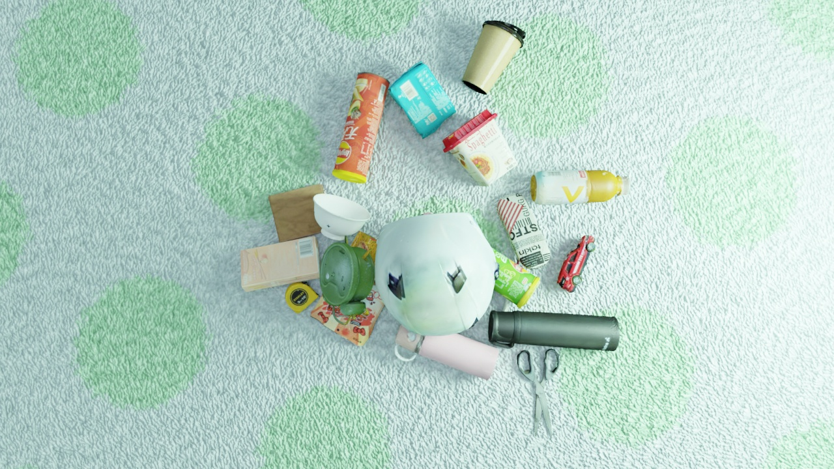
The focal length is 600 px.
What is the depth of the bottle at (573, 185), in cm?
118.8
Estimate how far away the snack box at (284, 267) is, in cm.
120.2
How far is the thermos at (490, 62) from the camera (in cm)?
121.0
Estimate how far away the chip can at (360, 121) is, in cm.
121.1
